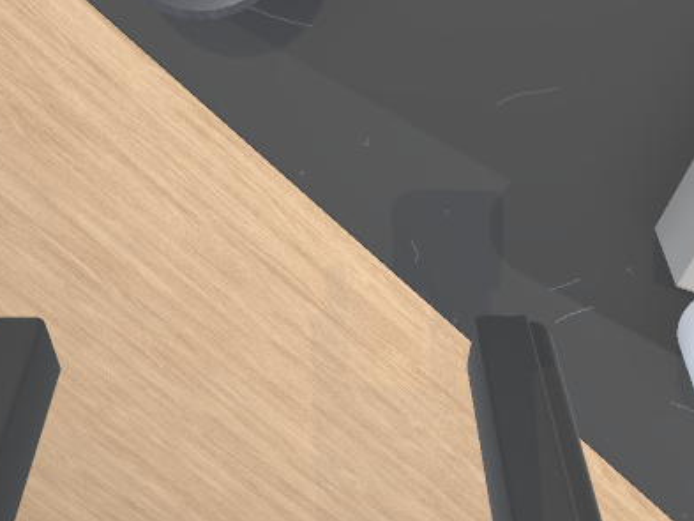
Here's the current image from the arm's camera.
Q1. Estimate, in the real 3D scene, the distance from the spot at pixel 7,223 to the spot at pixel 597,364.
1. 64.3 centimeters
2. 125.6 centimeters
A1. 2

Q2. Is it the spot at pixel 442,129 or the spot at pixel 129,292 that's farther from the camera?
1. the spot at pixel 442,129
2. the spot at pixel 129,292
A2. 2

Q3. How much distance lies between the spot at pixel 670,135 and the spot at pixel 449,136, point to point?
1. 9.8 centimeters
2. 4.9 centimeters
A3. 1

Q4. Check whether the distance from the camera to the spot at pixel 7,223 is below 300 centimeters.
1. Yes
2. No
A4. 1

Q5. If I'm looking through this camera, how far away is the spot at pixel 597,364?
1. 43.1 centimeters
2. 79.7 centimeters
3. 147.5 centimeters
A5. 1

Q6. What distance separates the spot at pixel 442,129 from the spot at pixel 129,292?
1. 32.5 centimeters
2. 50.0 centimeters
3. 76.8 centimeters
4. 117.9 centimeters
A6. 4

